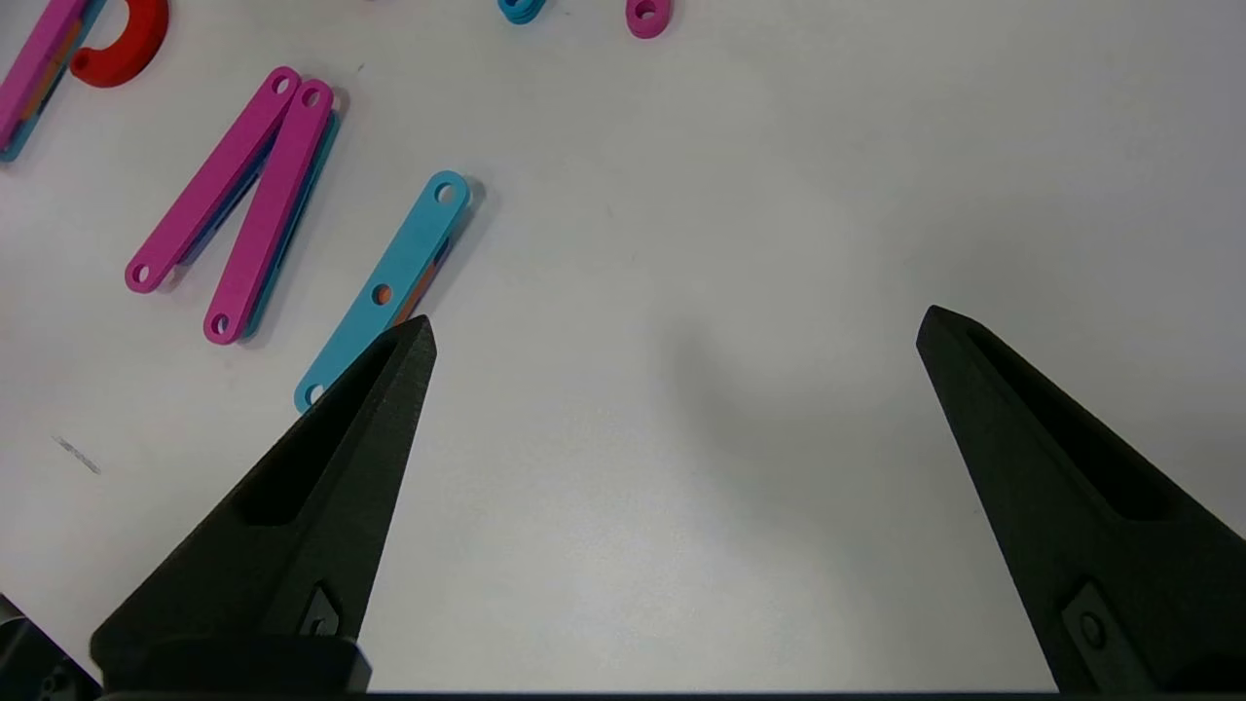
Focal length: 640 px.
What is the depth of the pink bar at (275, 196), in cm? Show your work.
Real span ≈ 12.8 cm
Opposite edges: (217, 342), (321, 82)
Span in the image = √((321 − 217)² + (342 − 82)²) = 280 px
Depth = focal length × real span ÷ span in the image = 640 × 12.8 ÷ 280 = 29.3 cm
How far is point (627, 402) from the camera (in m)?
0.24
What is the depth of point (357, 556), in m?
0.09
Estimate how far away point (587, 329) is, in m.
0.25
